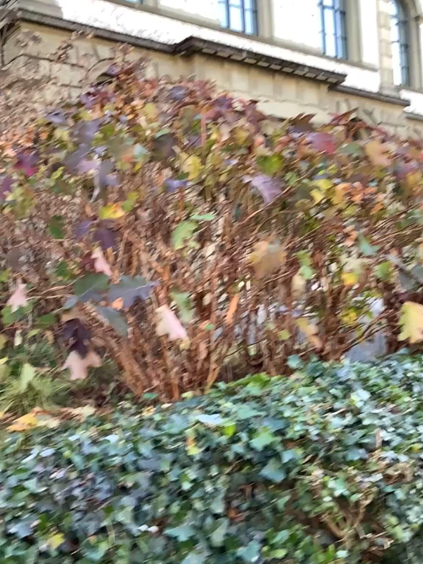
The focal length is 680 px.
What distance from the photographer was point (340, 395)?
2527 mm

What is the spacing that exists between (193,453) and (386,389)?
0.97 m

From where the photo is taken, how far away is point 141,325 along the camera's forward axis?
324 centimetres

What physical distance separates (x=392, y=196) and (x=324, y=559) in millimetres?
2213

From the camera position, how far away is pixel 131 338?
10.5 ft

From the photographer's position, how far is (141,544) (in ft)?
6.08

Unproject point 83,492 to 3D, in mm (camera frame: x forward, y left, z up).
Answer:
(1910, 361, -594)

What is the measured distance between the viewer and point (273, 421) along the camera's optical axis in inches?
90.1

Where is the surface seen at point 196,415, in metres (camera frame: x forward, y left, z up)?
(2.35, 0.05, -0.46)

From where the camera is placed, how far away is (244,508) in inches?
82.2

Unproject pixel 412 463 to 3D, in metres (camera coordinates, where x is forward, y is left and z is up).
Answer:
(2.48, -0.71, -0.65)

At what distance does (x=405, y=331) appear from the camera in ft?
12.0

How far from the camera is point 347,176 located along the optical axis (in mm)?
3781

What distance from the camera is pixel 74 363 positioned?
2.78 meters
